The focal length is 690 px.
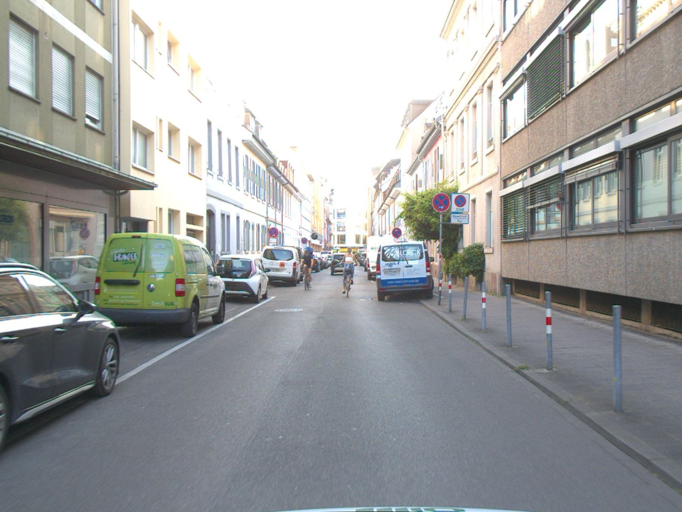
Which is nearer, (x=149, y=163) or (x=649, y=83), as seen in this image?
(x=649, y=83)

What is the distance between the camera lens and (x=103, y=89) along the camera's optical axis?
18622 mm

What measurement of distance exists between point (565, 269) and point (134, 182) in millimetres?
10723

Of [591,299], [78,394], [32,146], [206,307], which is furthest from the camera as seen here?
[591,299]

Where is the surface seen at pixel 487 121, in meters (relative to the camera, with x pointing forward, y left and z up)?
(25.18, -5.42, 4.73)

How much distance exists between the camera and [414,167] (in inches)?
2140

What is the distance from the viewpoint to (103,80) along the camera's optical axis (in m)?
18.6

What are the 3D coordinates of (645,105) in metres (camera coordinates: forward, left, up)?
(11.21, -5.06, 2.39)

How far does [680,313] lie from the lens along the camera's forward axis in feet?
35.7

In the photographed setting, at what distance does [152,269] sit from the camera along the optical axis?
1227 centimetres

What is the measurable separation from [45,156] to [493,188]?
15.5m

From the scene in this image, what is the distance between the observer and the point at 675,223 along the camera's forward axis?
1015cm

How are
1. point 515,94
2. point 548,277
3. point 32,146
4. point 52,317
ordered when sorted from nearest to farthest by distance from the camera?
1. point 52,317
2. point 32,146
3. point 548,277
4. point 515,94

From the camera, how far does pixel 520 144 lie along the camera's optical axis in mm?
19948

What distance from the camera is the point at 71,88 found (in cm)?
1668

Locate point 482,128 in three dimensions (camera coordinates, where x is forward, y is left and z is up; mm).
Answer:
(26103, -5411, 4637)

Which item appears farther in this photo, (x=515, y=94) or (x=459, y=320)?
(x=515, y=94)

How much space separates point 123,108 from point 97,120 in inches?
49.1

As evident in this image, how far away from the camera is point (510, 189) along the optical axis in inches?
821

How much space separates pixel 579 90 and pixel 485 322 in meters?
5.39

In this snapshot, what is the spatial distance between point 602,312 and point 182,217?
16.7 metres

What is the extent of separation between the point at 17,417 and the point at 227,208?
102 feet

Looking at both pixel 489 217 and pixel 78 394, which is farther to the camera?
pixel 489 217
